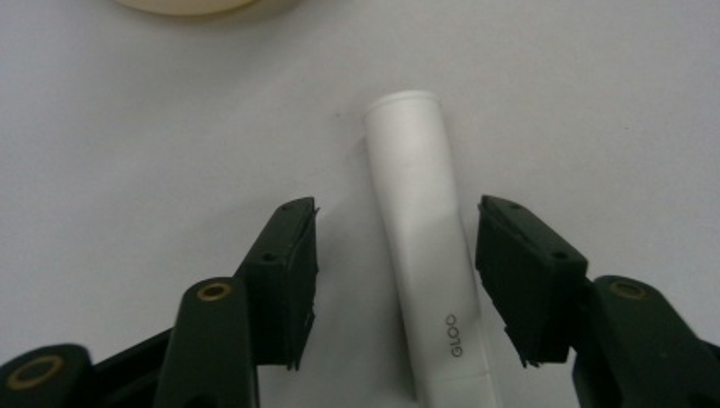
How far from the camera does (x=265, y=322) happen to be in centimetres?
6.9

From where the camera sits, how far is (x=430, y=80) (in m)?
0.130

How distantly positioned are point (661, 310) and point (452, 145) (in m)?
0.078

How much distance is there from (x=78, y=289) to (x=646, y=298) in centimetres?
14.6

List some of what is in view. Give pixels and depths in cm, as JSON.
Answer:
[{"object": "white glue stick", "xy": [416, 189], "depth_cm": 10.0}]

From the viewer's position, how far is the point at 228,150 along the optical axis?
12.4 cm

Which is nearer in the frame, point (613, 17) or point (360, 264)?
point (360, 264)

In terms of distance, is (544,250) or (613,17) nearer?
(544,250)

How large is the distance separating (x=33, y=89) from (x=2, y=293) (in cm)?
6.8

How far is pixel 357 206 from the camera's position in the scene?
0.395ft

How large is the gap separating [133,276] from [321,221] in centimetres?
6.1

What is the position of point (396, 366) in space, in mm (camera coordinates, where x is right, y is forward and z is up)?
(11, 111, -49)

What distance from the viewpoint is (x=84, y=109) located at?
0.411 ft

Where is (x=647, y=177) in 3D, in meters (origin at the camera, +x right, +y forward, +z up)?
(0.098, 0.124, 0.009)

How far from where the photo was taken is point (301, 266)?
0.259 feet

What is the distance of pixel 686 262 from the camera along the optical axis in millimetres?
119

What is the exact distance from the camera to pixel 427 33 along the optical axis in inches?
5.29

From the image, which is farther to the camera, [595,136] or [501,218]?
[595,136]
